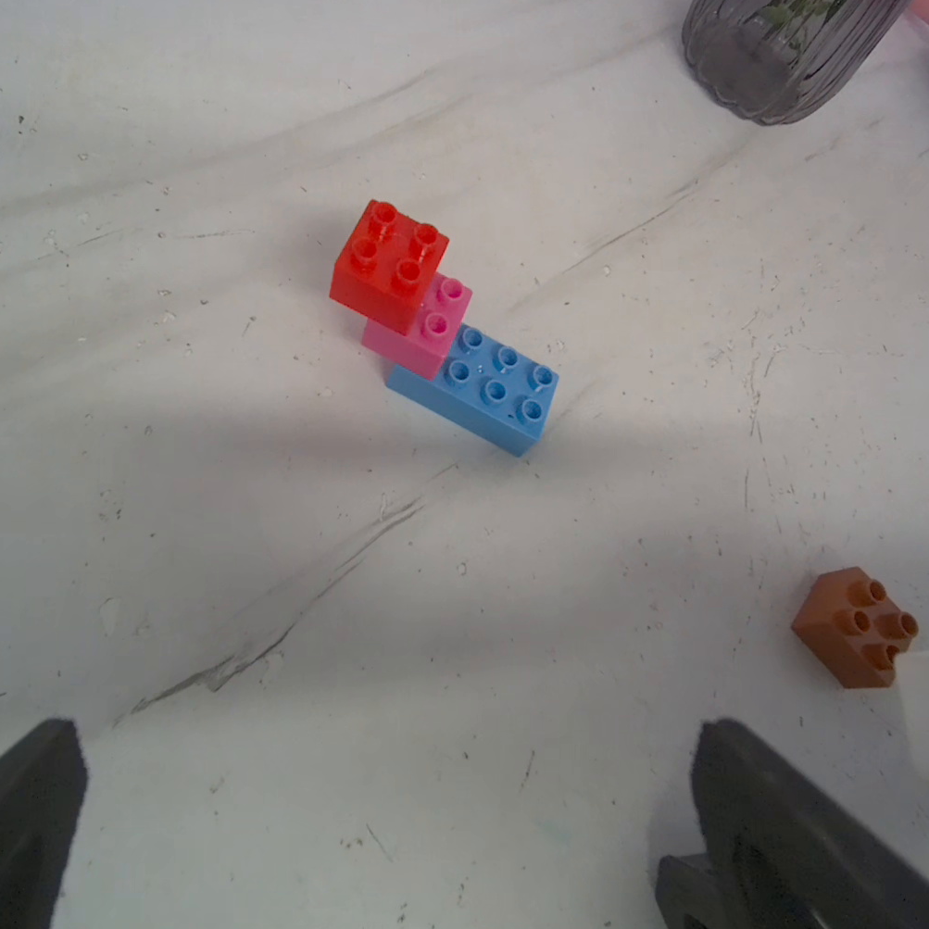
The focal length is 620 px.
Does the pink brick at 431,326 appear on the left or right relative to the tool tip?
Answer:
right
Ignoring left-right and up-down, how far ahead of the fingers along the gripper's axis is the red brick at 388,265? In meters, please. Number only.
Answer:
0.149
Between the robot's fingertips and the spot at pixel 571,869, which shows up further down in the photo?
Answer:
the spot at pixel 571,869
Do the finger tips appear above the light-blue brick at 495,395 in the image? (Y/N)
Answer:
N
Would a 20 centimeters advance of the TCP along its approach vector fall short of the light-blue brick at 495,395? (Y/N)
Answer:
N
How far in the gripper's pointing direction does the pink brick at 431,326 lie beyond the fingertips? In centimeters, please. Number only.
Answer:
15.4
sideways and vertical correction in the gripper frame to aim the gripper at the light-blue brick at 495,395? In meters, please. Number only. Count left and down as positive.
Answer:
[-0.039, 0.021]
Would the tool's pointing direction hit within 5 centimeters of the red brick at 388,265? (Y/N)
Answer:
Y
